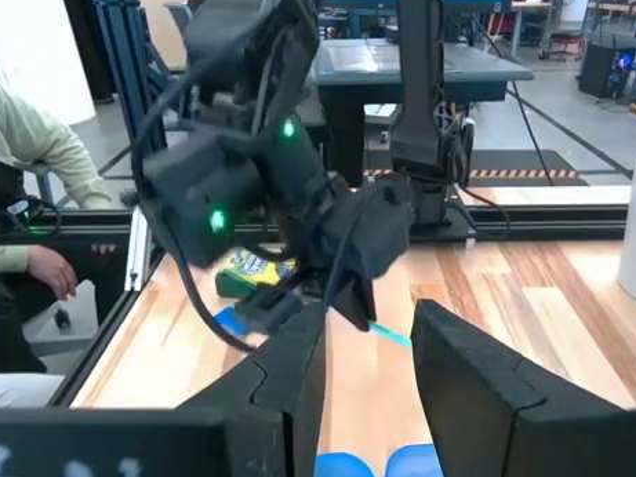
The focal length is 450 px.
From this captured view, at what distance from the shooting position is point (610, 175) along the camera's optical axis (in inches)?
104.10

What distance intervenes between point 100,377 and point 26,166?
0.94 metres

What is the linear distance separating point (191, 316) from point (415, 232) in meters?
0.31

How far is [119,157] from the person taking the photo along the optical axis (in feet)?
10.35

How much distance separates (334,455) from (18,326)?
963 mm

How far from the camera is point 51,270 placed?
1.03 metres

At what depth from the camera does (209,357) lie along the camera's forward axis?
0.44 metres

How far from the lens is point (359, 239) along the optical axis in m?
0.32

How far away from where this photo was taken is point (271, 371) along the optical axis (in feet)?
0.23

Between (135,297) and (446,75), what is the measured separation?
734 millimetres

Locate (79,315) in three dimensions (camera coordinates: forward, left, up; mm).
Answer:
(1686, 896, -288)

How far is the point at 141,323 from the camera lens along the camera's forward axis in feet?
1.61

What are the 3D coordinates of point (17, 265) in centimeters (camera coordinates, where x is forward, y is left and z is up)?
(98.7, 66.1, -5.9)

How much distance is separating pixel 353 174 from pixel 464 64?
0.34 meters

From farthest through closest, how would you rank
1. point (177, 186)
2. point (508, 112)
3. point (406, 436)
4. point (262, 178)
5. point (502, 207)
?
point (508, 112), point (502, 207), point (406, 436), point (262, 178), point (177, 186)

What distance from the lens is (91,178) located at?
1.25 metres

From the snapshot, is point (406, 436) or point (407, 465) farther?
point (406, 436)

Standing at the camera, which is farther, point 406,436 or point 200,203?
point 406,436

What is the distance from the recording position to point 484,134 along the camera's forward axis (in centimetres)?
340.4

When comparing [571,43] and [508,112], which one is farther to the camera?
[571,43]

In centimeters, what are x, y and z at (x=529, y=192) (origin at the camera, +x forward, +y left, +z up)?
(70.8, -34.1, 7.5)

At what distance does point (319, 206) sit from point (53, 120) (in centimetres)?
112.6

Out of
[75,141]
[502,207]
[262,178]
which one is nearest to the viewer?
[262,178]
